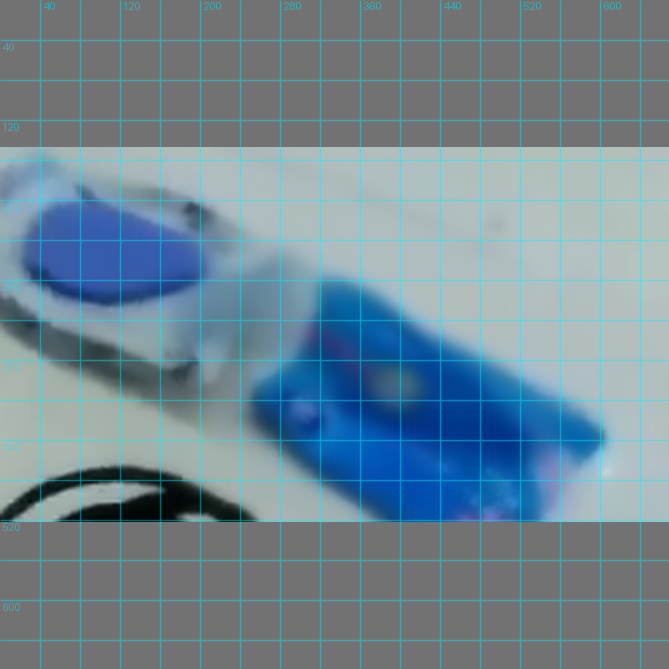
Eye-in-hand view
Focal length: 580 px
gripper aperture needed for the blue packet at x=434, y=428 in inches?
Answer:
Around 2.9 inches
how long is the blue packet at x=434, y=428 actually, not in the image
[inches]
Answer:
Around 4.8 inches
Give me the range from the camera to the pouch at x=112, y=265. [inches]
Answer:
Around 11.0 inches
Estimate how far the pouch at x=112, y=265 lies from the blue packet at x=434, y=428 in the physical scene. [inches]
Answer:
Around 6.9 inches
